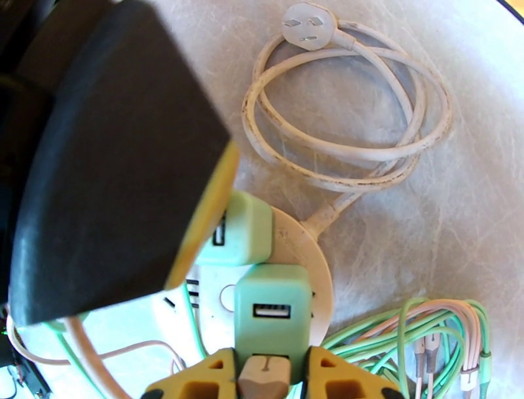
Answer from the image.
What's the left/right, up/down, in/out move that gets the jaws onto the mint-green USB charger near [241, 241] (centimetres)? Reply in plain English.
Should be 1.2 cm left, 3.4 cm up and 2.0 cm forward.
